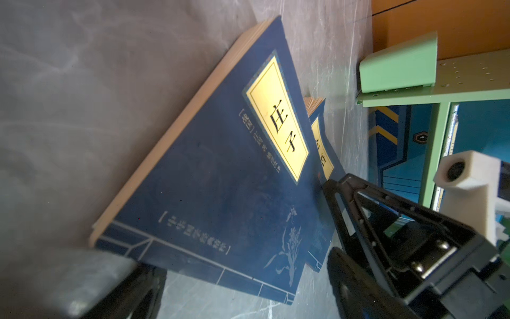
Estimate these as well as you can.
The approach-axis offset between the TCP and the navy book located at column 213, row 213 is 1.1 cm.
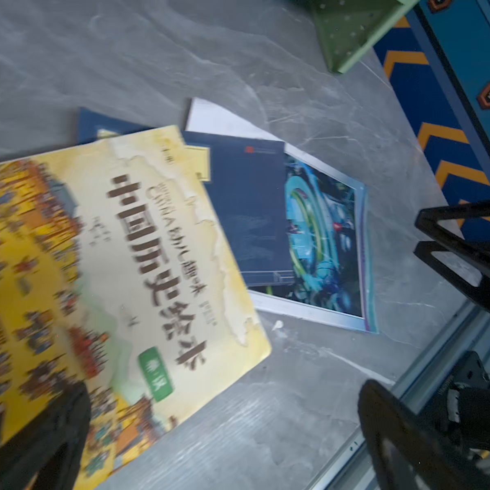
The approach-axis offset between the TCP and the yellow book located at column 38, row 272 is 8.3 cm.
